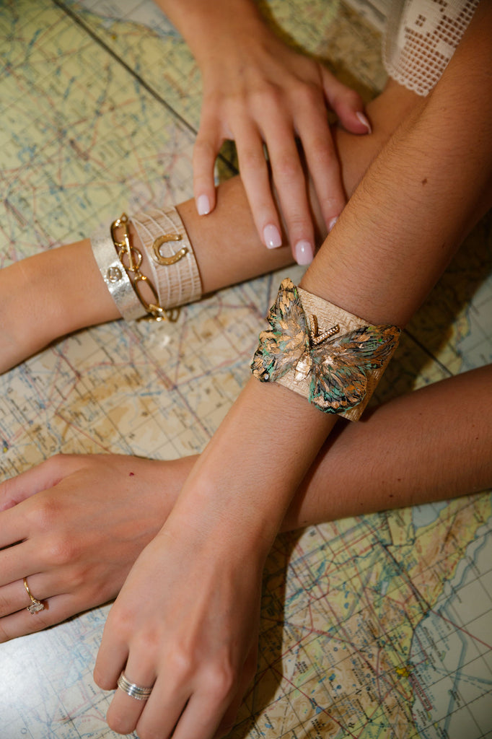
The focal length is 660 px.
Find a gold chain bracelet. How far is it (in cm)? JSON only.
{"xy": [135, 273], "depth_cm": 35.8}
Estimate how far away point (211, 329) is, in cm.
40.3
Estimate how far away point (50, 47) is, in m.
0.433
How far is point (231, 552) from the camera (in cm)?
31.2
